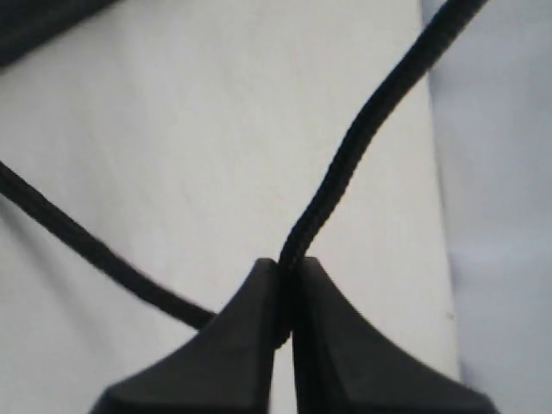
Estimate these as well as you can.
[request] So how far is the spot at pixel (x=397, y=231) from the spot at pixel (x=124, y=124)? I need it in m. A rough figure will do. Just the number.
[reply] 0.26
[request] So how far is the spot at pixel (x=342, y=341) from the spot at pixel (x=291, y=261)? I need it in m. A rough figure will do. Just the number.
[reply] 0.04
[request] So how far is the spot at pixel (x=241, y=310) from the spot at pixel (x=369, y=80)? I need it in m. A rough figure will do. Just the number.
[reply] 0.27
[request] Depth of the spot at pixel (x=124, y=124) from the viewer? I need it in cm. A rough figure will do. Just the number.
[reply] 17
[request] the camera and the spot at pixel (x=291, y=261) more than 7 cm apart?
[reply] Yep.
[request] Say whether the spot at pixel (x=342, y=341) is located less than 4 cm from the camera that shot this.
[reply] Nope.
